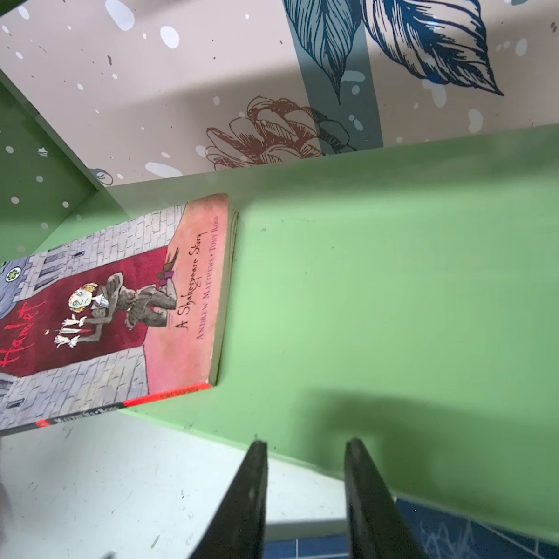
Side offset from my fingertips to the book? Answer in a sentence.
Laterally, the book lies away from the gripper tips by 0.125 m to the left.
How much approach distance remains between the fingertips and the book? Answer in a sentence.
In the gripper's forward direction, the gap from the tips to the book measures 0.089 m.
